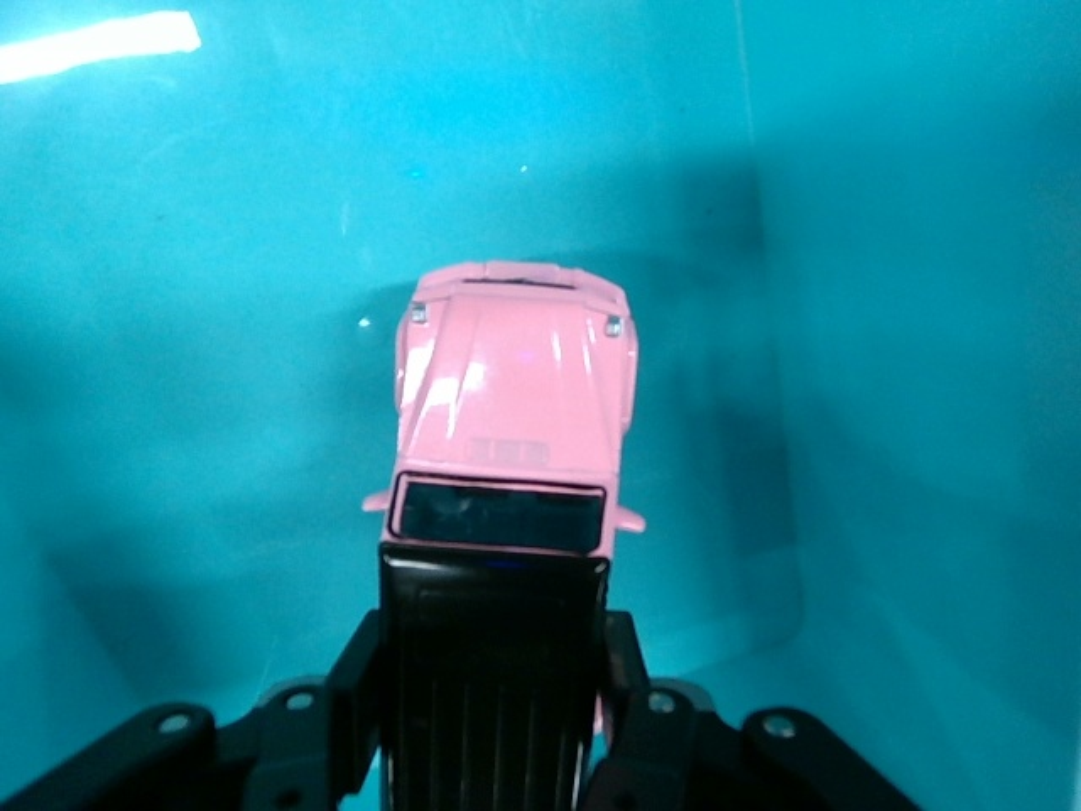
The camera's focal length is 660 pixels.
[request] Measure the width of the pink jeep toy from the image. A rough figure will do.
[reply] Something like 5 centimeters.
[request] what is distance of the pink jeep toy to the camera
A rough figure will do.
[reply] Approximately 14 centimeters.
